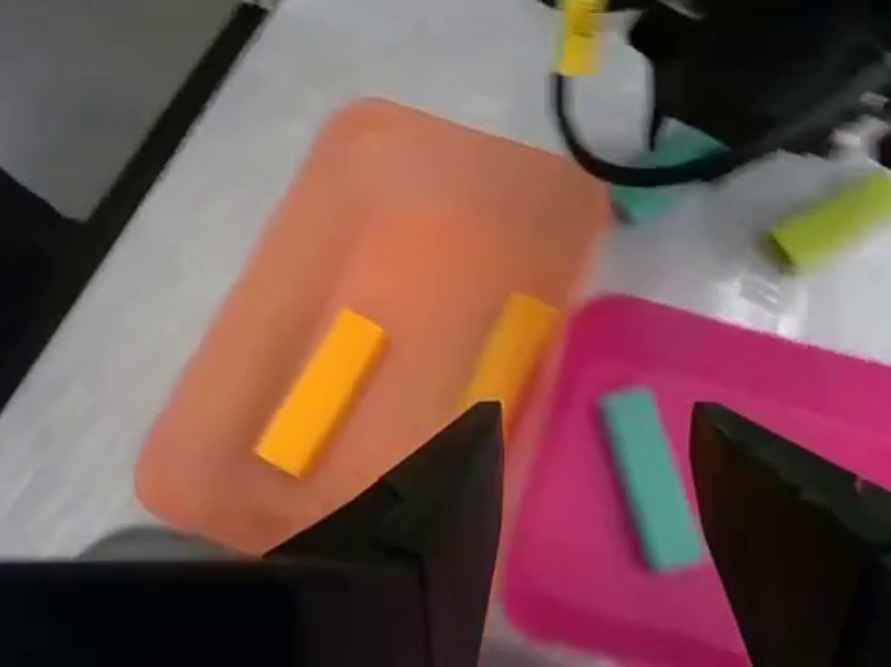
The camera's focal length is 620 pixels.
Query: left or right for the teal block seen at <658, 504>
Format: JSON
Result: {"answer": "right"}
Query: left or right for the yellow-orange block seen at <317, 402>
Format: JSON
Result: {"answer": "left"}
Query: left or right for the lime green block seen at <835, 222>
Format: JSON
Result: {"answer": "right"}
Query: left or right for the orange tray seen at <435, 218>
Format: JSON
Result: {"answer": "left"}
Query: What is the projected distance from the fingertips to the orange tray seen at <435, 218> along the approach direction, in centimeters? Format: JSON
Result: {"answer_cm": 23.5}
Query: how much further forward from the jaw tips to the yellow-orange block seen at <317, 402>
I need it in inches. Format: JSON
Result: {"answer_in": 6.1}
